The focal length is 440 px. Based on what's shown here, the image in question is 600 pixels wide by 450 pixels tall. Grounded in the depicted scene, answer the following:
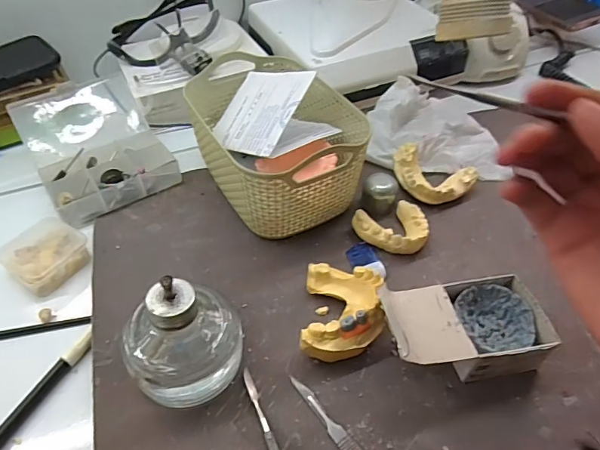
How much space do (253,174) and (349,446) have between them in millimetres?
187

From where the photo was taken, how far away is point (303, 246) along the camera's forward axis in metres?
0.375

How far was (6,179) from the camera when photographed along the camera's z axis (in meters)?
0.442

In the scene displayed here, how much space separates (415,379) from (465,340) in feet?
0.149

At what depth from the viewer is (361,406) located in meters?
0.284

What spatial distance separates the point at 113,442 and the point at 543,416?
26.7 centimetres

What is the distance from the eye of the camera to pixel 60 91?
0.424 meters

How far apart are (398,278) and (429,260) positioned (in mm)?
35

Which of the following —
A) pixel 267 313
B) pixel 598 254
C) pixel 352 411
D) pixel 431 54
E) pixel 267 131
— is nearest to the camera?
pixel 598 254

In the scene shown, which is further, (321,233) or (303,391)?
(321,233)

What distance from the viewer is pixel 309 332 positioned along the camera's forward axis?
0.289 metres

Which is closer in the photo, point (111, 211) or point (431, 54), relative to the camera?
point (111, 211)

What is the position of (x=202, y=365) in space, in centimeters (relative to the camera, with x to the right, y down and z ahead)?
(-5.9, 8.5, 26.0)

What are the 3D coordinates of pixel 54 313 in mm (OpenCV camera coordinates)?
(-188, 68, 322)

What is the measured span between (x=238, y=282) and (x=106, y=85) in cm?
27.7

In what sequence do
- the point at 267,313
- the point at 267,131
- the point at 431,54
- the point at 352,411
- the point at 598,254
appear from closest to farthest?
the point at 598,254
the point at 352,411
the point at 267,313
the point at 267,131
the point at 431,54

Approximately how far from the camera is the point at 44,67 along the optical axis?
44.7 centimetres

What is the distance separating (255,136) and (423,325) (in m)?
0.203

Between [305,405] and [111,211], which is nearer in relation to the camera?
[305,405]

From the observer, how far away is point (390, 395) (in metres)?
0.290

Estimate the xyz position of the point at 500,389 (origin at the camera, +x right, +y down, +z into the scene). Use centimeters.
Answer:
(13.1, 10.8, 29.9)

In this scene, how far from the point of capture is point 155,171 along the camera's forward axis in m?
0.405

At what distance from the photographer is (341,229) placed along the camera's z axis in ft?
1.252
